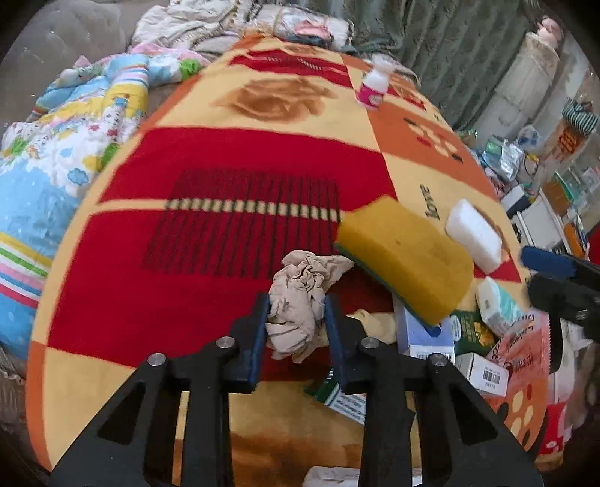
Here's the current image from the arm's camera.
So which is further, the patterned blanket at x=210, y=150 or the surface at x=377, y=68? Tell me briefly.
The surface at x=377, y=68 is further away.

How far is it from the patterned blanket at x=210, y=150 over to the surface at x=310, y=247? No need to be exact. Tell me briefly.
roughly 15 cm

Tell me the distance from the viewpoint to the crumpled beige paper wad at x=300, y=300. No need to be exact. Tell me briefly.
That's 12 cm.

